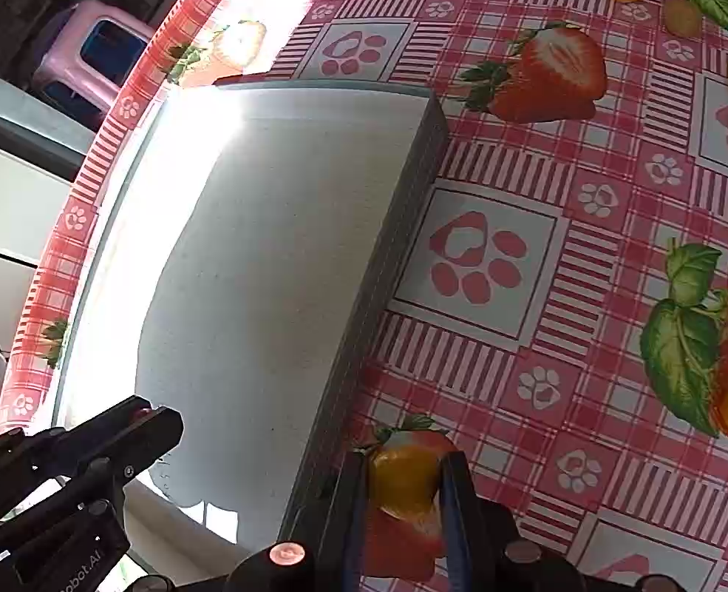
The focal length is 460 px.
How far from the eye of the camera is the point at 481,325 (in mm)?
200

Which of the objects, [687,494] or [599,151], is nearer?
[687,494]

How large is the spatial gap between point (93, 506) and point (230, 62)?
333 mm

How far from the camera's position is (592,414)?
0.559 feet

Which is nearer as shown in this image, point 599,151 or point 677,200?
point 677,200

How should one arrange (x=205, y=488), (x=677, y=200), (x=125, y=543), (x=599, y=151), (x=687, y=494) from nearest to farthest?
1. (x=125, y=543)
2. (x=687, y=494)
3. (x=677, y=200)
4. (x=599, y=151)
5. (x=205, y=488)

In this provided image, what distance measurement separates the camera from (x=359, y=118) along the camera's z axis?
249 millimetres

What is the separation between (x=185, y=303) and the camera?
26.9 centimetres

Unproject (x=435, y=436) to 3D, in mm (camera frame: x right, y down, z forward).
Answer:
(32, 62, 194)

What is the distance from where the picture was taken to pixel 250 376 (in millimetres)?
237

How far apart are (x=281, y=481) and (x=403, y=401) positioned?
0.253 feet

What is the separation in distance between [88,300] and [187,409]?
4.51 inches

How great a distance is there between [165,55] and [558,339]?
1.162 ft

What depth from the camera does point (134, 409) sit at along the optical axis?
19.7 centimetres

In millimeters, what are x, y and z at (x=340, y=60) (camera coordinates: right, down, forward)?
(-19, -161, 282)

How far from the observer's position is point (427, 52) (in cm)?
25.5

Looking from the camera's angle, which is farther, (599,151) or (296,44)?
(296,44)

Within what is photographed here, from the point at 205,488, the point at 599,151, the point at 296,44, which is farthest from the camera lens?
the point at 296,44

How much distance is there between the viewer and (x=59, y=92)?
3.603ft

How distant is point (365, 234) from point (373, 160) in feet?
0.145

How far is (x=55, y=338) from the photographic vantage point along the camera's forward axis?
11.73 inches

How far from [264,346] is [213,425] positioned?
0.055 m

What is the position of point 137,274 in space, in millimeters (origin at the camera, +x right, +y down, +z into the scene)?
(-162, -19, 298)
